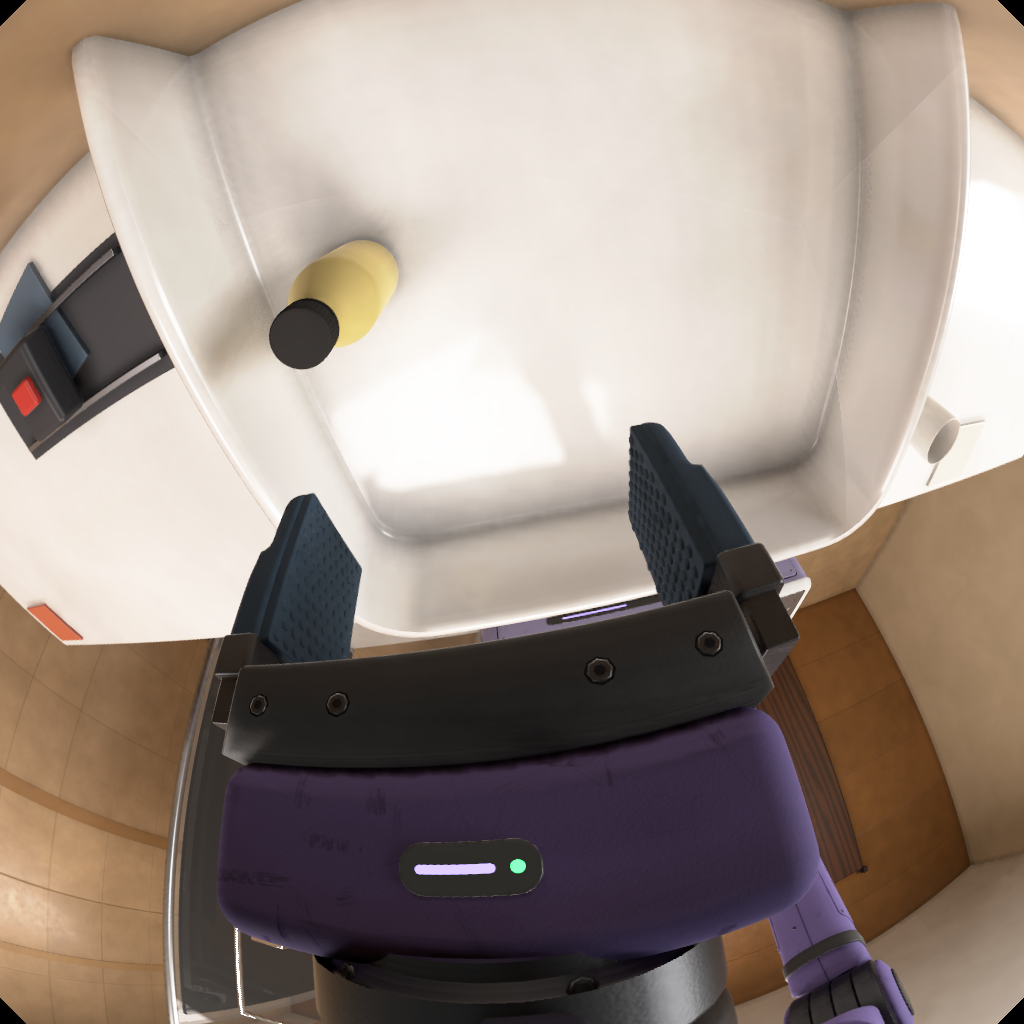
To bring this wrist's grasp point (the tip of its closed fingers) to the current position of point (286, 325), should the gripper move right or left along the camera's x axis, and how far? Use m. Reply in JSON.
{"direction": "left", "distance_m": 0.083}

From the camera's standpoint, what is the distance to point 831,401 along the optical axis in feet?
1.125

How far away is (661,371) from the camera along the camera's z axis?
32.1 centimetres

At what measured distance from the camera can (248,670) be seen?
0.069 metres

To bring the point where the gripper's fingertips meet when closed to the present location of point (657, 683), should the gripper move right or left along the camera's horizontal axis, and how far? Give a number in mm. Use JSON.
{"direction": "right", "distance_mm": 32}

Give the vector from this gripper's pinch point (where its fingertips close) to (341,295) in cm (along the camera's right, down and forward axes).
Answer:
(-7.0, -9.9, 4.0)

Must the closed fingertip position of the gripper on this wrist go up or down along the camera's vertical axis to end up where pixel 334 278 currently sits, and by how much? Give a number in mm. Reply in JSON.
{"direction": "up", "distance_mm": 109}

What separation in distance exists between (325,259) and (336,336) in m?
0.055

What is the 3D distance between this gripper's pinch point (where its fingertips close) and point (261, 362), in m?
0.211

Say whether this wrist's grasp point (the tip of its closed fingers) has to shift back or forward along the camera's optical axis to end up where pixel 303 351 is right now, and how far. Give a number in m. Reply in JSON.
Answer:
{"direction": "forward", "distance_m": 0.025}

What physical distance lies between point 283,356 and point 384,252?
120 millimetres

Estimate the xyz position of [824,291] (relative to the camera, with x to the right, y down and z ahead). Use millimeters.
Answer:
(275, -194, 267)

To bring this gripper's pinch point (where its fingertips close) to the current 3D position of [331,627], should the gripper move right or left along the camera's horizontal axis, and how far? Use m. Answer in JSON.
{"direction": "left", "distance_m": 0.043}

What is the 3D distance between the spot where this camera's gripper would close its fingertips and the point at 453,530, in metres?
0.295

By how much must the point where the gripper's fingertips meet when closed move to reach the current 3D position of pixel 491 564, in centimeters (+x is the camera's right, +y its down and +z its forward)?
(-0.8, 5.0, 25.7)

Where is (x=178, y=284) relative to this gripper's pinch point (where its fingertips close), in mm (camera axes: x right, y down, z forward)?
(-163, -116, 20)

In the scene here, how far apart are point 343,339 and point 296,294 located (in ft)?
0.113

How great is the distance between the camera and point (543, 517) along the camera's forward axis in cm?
41.7

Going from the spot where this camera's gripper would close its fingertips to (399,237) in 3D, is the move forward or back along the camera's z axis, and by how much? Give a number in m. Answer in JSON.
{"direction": "forward", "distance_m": 0.101}

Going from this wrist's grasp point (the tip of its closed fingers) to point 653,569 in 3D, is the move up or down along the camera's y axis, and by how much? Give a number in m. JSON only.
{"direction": "down", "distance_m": 0.019}
